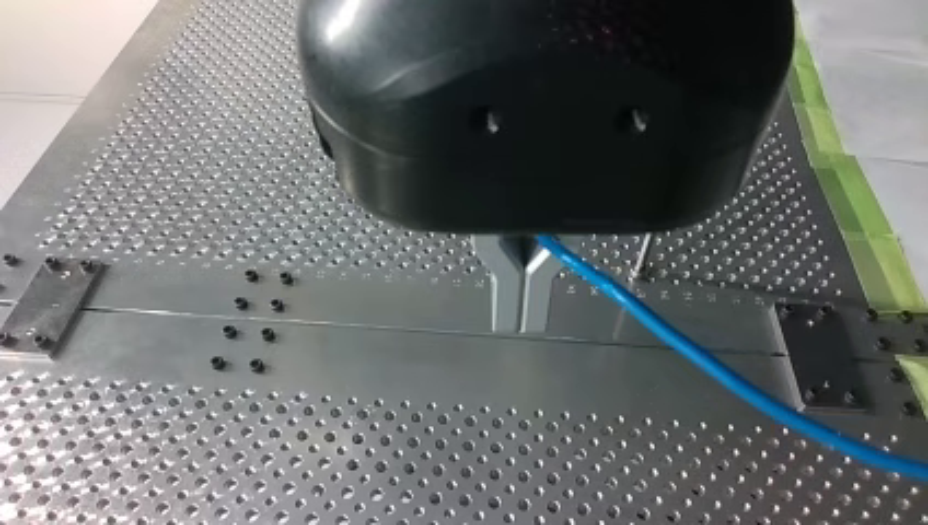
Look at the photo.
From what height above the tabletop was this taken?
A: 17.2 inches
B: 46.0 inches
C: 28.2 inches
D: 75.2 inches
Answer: A
